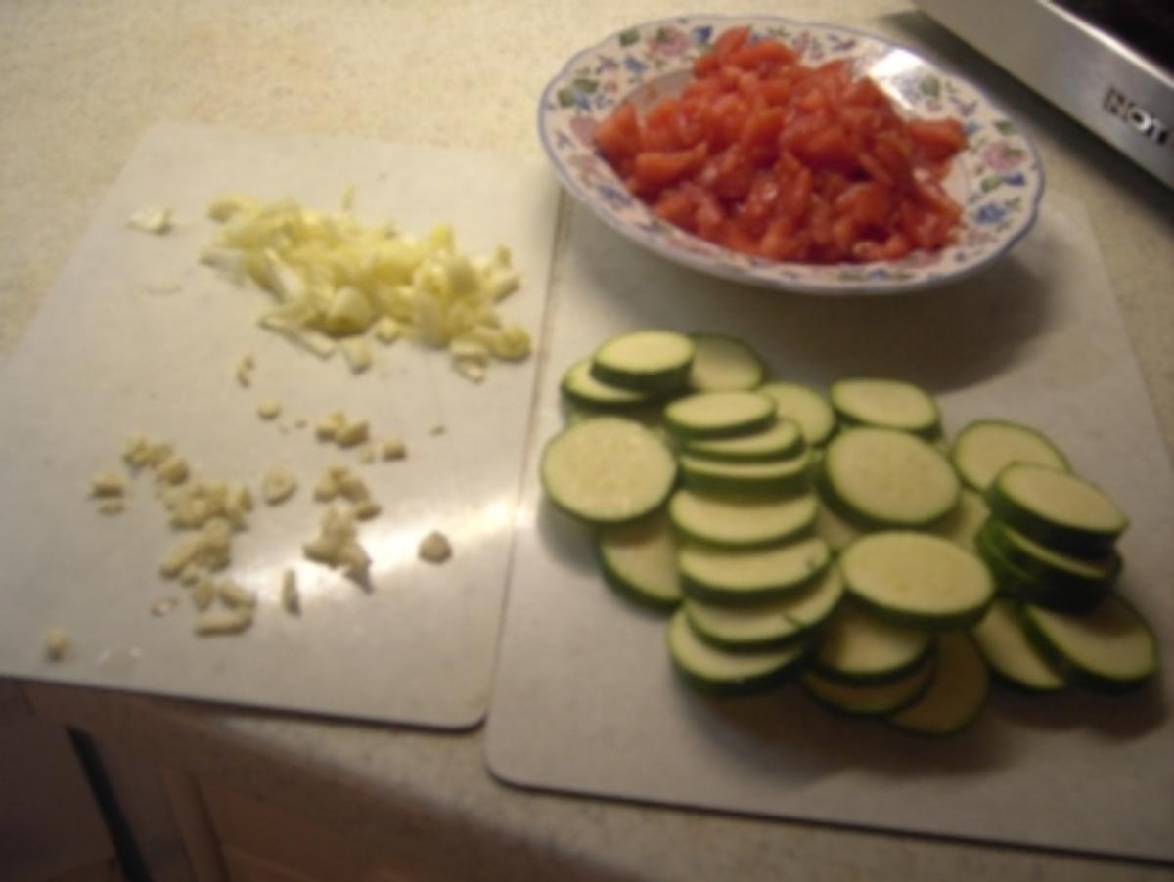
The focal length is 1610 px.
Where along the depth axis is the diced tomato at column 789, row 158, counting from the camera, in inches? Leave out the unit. 25.8
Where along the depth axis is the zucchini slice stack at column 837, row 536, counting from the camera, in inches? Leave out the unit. 21.9
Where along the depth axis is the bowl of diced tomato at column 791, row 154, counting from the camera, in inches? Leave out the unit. 25.9
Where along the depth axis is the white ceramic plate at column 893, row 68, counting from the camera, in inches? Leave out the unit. 28.9
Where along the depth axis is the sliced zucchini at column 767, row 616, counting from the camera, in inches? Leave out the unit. 20.3
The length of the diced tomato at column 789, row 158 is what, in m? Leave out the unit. 0.151
